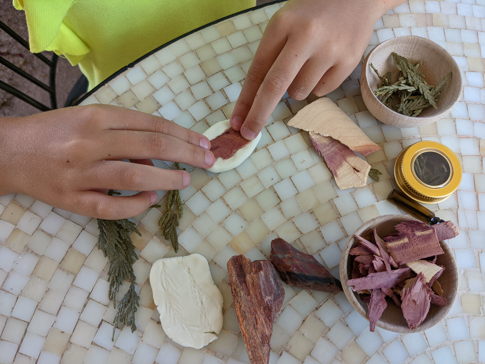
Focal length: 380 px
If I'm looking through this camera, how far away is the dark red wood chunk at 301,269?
26 cm
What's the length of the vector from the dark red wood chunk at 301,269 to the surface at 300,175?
8 cm
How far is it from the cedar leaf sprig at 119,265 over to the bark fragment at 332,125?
20 cm
